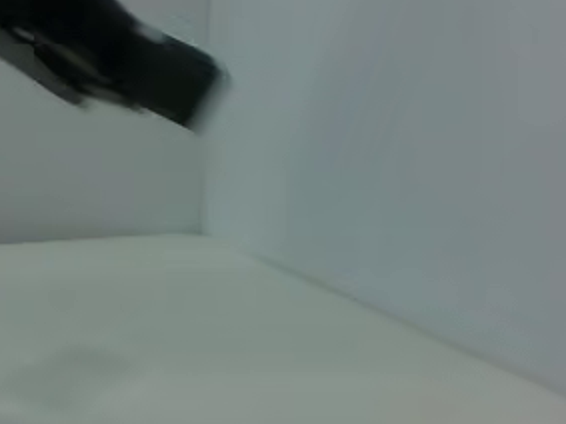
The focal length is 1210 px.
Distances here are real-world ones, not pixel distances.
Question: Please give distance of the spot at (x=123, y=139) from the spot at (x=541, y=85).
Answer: approximately 386 mm

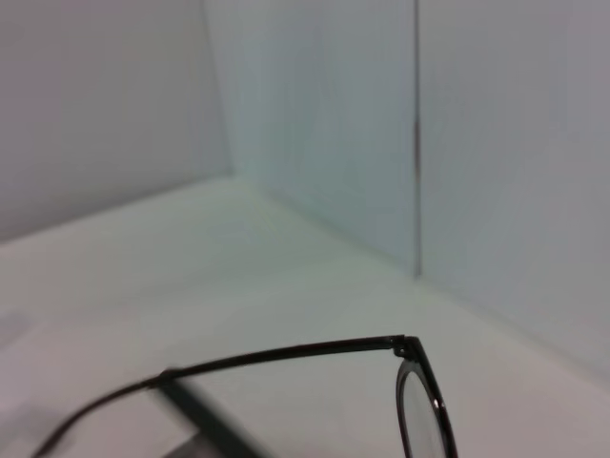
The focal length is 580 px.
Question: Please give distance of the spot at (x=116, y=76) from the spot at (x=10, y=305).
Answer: approximately 328 mm

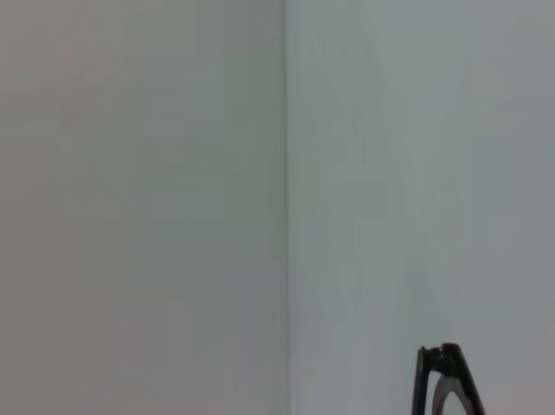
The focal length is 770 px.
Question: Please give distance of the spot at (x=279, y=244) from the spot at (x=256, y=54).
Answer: approximately 214 mm

